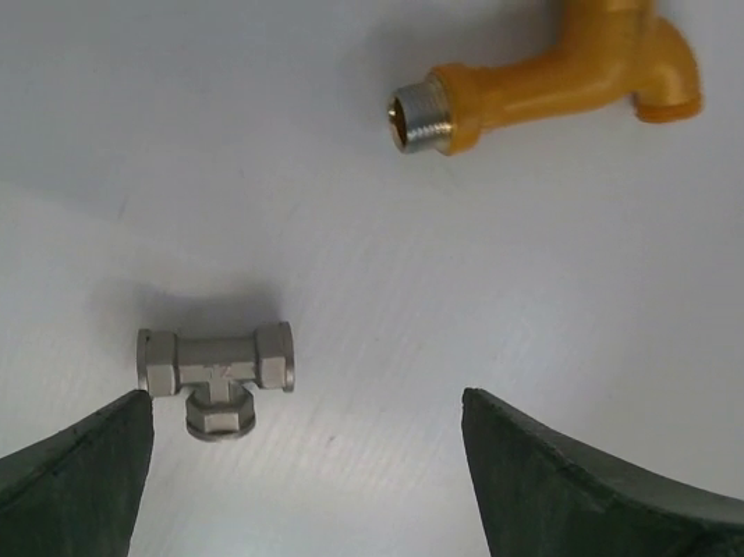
[request] If the grey fitting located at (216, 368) and the orange faucet were both pushed leftward across the camera's view, which of the grey fitting or the orange faucet would be in the lead?
[reply] the grey fitting
[request] Is more or less of the grey fitting found on the photo's right half than on its left half?
[reply] less
[request] Suppose two copies of the orange faucet slid sideways at the same speed in opposite directions. Which way, left or right, is the one that exits the photo last going?
[reply] left
[request] If the photo were flipped upside down, which of the grey fitting or the orange faucet would end up nearer the bottom edge?
[reply] the orange faucet
